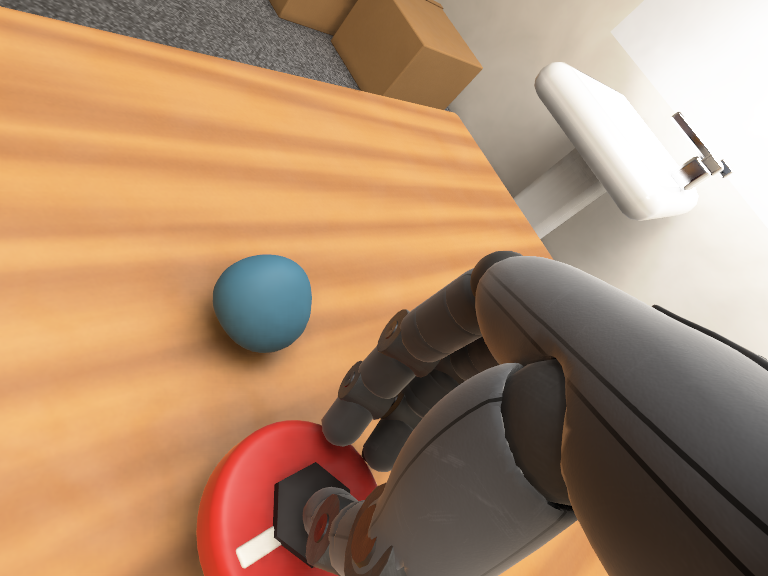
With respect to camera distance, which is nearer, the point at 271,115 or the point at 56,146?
the point at 56,146

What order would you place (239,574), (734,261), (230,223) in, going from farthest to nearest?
(734,261), (230,223), (239,574)

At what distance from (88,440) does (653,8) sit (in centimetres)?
251.5

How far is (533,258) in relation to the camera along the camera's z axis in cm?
12.3

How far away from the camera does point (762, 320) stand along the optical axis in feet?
6.411

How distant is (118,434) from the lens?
0.178 m

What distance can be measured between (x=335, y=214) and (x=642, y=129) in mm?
1918

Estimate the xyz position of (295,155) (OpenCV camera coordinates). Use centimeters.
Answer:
(-5.8, -8.7, 33.1)

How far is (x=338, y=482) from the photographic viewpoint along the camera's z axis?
175mm

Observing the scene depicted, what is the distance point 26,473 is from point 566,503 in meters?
0.160

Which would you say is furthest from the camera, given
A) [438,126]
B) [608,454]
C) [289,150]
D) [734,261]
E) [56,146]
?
[734,261]

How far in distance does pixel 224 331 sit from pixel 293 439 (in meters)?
0.073

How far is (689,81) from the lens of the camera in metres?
1.997

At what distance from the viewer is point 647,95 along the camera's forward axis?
6.880ft

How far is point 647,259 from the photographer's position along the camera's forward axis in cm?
218.3

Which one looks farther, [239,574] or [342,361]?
[342,361]

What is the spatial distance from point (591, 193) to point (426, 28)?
93.3cm

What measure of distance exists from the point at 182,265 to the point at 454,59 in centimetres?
210.9

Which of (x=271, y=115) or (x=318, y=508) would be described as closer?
(x=318, y=508)

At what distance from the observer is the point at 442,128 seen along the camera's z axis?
512 mm

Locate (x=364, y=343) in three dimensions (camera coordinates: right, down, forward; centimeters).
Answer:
(-1.1, 3.1, 27.9)

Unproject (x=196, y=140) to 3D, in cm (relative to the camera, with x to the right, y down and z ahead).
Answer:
(-10.4, -8.2, 28.0)

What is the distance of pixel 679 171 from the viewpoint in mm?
1684
